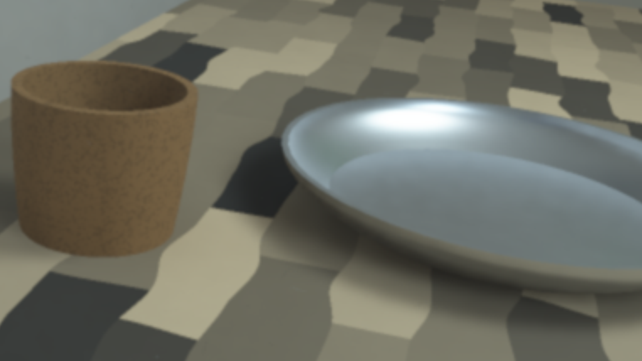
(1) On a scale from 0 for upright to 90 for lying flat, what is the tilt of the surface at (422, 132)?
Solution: About 54 degrees
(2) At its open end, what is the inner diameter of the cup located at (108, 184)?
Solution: About 72 millimeters
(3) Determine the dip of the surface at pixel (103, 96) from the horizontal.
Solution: About 87 degrees
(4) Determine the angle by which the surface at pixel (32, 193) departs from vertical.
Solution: About 6 degrees
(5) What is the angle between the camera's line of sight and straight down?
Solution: About 69 degrees
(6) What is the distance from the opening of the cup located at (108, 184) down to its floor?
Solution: About 61 millimeters
